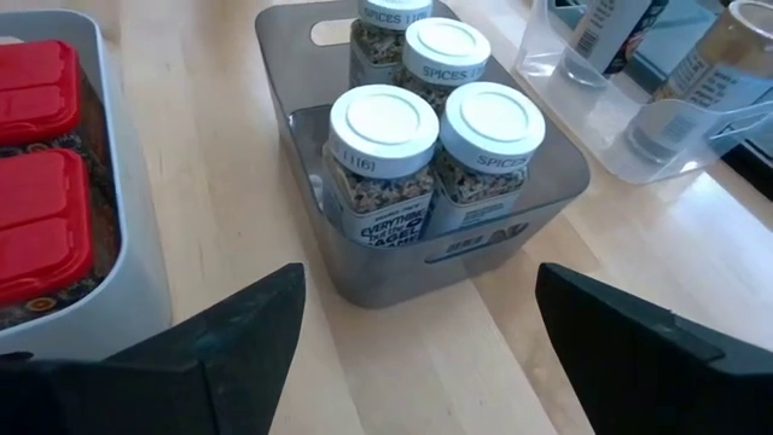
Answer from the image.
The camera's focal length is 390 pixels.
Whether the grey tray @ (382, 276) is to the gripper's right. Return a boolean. False
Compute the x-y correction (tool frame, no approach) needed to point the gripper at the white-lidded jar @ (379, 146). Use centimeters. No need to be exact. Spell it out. Left by one centimetre, up by three centimetres
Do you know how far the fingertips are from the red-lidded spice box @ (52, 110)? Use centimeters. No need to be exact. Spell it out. Nineteen centimetres
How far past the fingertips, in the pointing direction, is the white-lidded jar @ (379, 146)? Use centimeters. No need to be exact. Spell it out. Six centimetres
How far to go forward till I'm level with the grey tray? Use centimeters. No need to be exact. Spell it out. Seven centimetres
